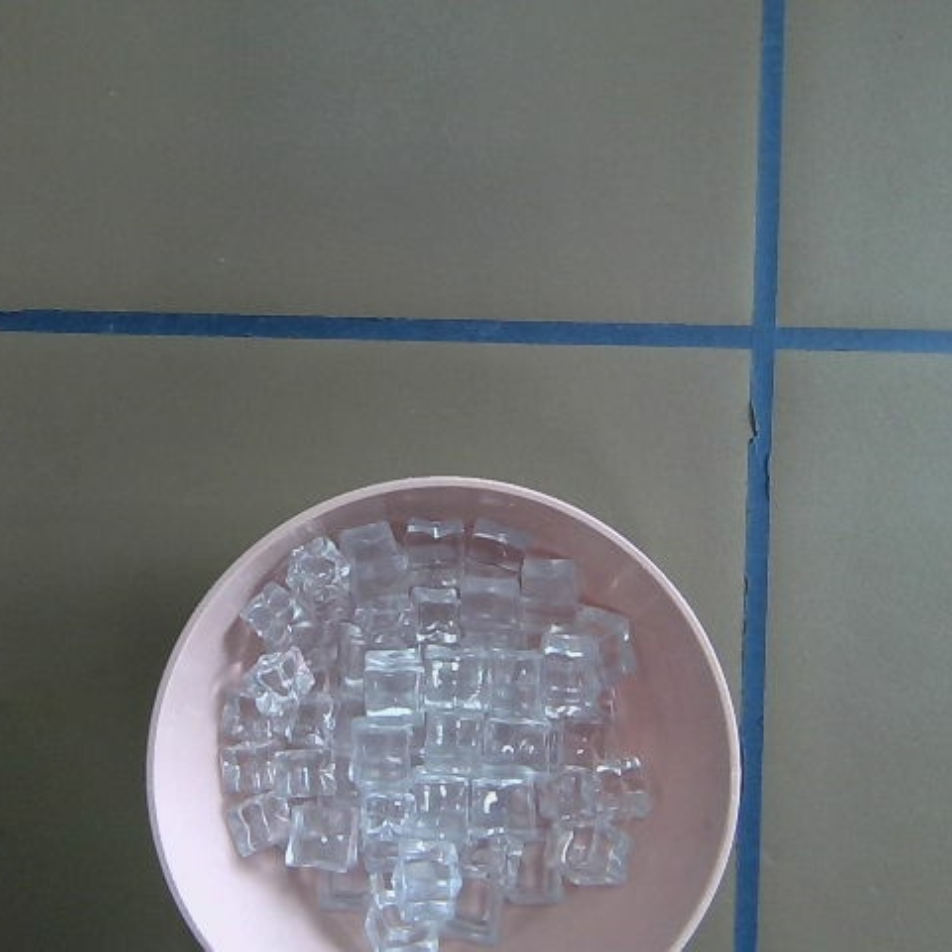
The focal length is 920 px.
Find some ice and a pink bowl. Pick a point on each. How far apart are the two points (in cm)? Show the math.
Ice: at (324, 824), depth: about 35.5 cm
Pink bowl: at (244, 903), depth: about 34.3 cm
Difference across the image: about 3.8 cm
Depth difference = 35.5 - 34.3 = 1.2 cm
Total distance = sqrt(difference across the image^2 + depth difference^2) = sqrt(3.8^2 + 1.2^2) = 4.0 cm
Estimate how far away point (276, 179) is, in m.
0.407
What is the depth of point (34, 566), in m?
0.409
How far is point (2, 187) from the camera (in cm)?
40.7
